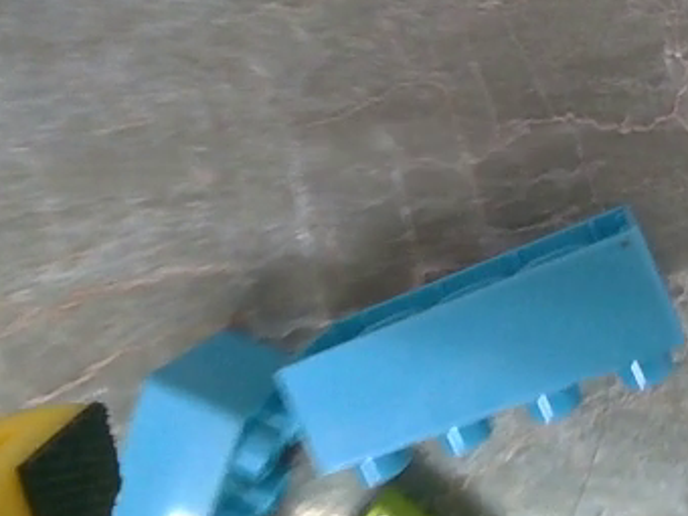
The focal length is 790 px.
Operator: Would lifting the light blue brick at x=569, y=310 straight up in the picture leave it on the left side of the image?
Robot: No.
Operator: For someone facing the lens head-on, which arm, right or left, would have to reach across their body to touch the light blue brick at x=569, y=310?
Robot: Right.
